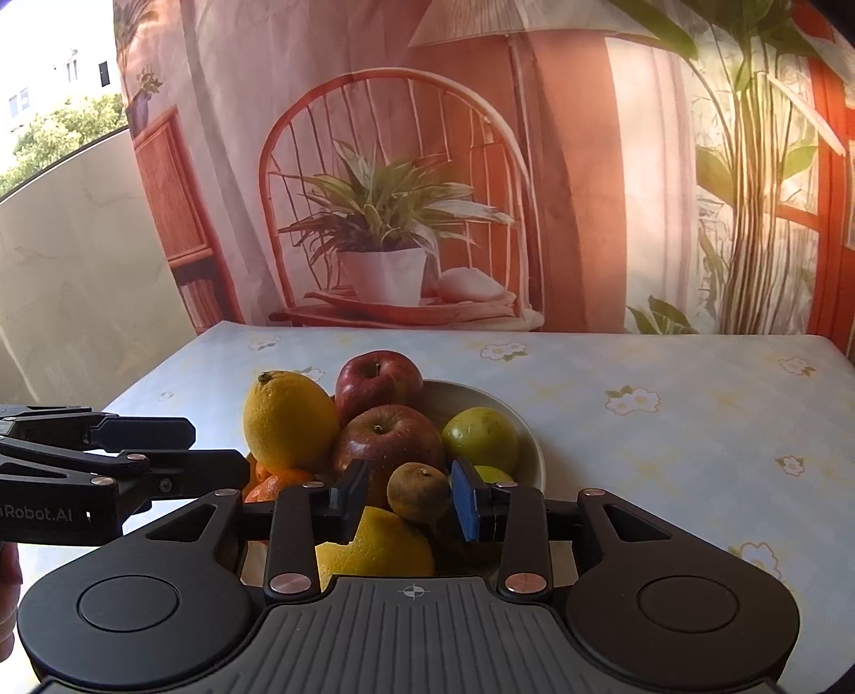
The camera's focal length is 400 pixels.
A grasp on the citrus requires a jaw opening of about 5 cm.
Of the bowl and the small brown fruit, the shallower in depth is the small brown fruit.
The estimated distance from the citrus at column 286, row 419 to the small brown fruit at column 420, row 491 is 8 cm.
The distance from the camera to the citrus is 20 cm.
